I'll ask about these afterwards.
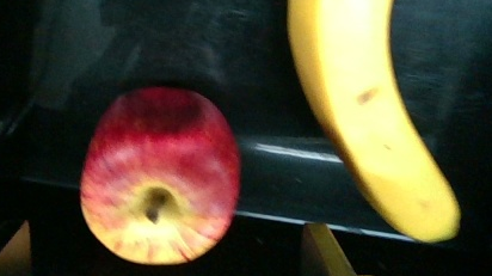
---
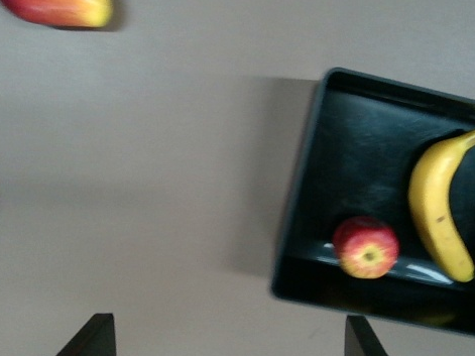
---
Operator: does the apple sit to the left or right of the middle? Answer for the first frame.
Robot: Left.
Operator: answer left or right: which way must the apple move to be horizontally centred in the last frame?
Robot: Left.
